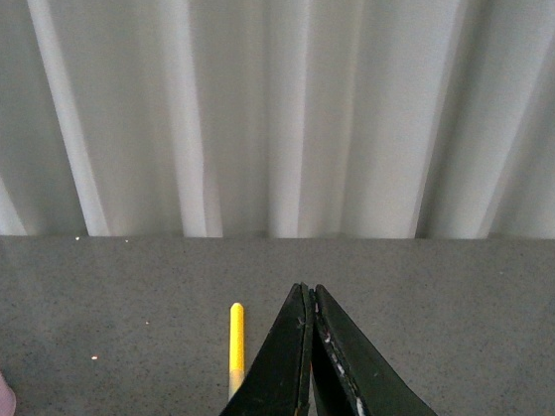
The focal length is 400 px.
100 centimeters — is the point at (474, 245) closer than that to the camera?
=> Yes.
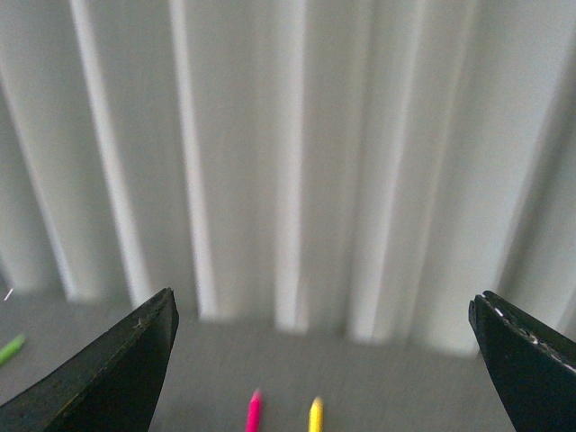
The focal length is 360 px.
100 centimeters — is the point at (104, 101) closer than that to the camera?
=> Yes.
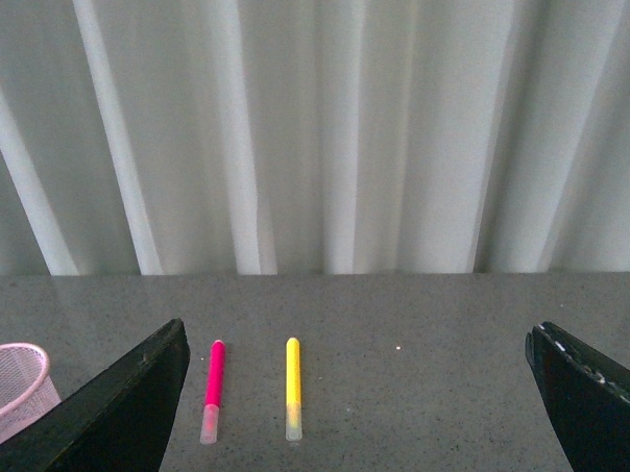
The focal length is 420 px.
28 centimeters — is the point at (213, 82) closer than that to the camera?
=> No.
